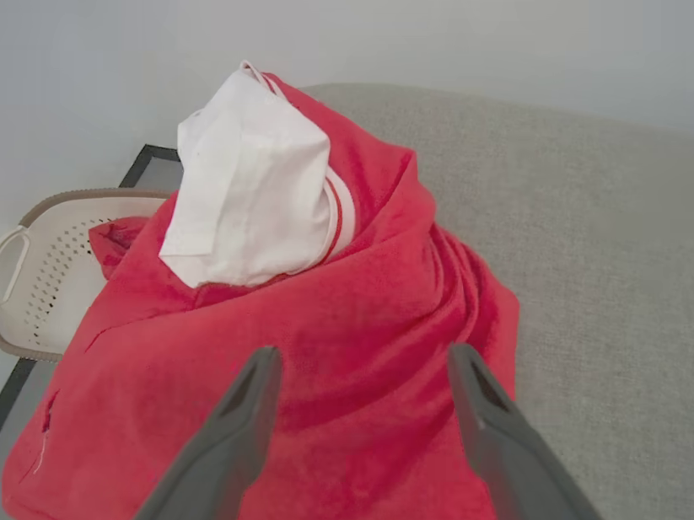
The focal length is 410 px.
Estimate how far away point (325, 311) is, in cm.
20.1
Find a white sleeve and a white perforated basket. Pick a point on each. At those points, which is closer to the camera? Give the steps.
White sleeve: at (251, 190), depth ≈ 21.3 cm
White perforated basket: at (51, 283), depth ≈ 60.9 cm
Comparison: 21.3 < 60.9
Closer to the camera: white sleeve
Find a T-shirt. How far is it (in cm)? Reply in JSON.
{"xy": [340, 400], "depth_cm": 20.0}
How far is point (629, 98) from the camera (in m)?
0.427
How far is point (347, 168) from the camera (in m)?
0.246
